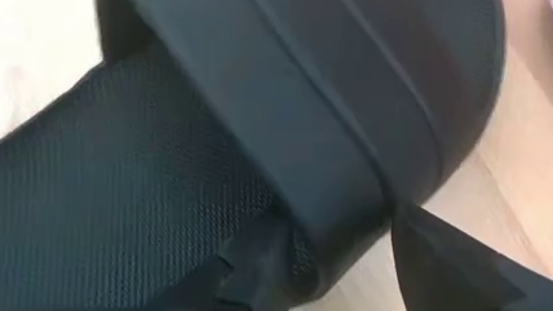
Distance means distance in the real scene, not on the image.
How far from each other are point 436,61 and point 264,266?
8.7cm

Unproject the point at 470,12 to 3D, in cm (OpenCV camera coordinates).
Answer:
(6.8, -5.0, 14.1)

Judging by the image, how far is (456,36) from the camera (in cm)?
13.5

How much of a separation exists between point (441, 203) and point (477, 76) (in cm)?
5.6

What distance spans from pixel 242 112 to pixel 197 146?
0.114 ft

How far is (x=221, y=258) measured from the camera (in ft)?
0.24

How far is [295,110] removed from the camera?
0.10 metres

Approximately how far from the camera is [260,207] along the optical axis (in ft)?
0.38

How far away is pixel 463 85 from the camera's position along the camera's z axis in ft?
0.43

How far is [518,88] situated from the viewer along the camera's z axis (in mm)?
183

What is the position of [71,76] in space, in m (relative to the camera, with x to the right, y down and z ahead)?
(-0.079, -0.031, 0.168)

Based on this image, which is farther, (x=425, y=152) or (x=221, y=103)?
(x=425, y=152)

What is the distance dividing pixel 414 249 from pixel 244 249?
4.1cm

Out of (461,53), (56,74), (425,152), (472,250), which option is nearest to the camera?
(472,250)

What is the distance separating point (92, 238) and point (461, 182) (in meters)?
0.14

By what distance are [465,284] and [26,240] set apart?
0.393ft

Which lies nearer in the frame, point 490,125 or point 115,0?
point 115,0

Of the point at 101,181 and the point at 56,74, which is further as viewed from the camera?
the point at 56,74

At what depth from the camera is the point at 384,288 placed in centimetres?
15.9

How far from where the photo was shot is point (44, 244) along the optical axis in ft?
0.42

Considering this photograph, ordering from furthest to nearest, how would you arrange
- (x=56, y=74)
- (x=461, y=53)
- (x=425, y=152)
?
1. (x=56, y=74)
2. (x=461, y=53)
3. (x=425, y=152)

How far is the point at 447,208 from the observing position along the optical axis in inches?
6.60

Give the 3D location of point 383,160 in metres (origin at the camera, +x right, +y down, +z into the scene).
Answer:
(0.027, 0.001, 0.104)
